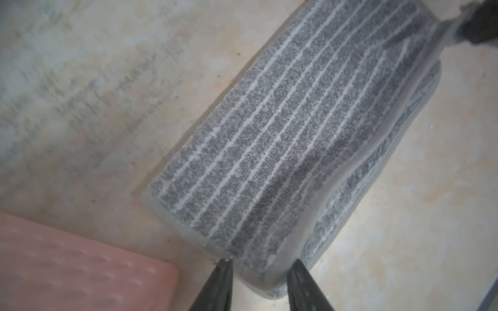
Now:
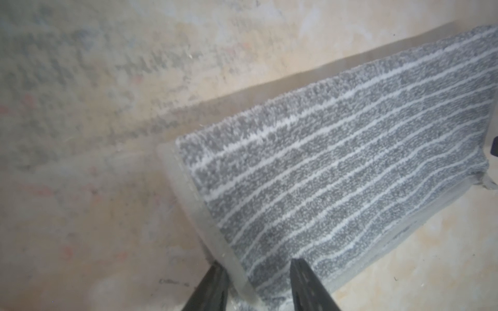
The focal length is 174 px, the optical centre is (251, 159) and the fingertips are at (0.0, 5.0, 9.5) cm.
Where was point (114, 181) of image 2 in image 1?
[141, 152]
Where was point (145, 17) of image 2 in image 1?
[118, 53]
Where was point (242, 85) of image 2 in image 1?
[188, 57]
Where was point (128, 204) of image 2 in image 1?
[154, 162]
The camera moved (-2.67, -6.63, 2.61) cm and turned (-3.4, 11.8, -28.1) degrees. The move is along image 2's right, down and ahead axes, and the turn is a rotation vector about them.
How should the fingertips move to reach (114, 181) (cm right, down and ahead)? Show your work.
In image 1: (141, 152)
Lens distortion: small
Corrected for the turn = (141, 152) rotated by (3.4, -11.8, 28.1) degrees = (105, 70)
Disparity in y = 70 - 181 = -111 px
Pixels from centre = 70 - 159 = -89 px
Depth = (focal length · move down - pixels from centre · move ahead) / disparity = (174 · (-6.63) - (-89) · 2.61) / (-111) = (-1153.62 - (-232.29)) / (-111) = -921.33 / (-111) = 8.3 cm
Right of the camera = (x - centre x) · depth / focal length = (114 - 251) · 8.3 / 174 = -6.5 cm
Down from the camera = (y - centre y) · depth / focal length = (181 - 159) · 8.3 / 174 = 1.0 cm
Offset = (right, down, depth) - fingertips = (-6.5, 1.0, 8.3) - (0.0, 5.0, 9.5) = (-6.5, -4.0, -1.2) cm
Between the fingers? no
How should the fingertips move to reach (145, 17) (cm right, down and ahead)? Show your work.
In image 1: (118, 53)
Lens distortion: small
Corrected for the turn = (118, 53) rotated by (3.4, -11.8, 28.1) degrees = (133, -54)
Disparity in y = -54 - 17 = -71 px
Pixels from centre = -54 - 159 = -213 px
Depth = (focal length · move down - pixels from centre · move ahead) / disparity = (174 · (-6.63) - (-213) · 2.61) / (-71) = (-1153.62 - (-555.93)) / (-71) = -597.69 / (-71) = 8.4 cm
Right of the camera ≈ -5.1 cm
Down from the camera ≈ -6.4 cm
Offset = (right, down, depth) - fingertips = (-5.1, -6.4, 8.4) - (0.0, 5.0, 9.5) = (-5.1, -11.4, -1.1) cm
Between the fingers? no
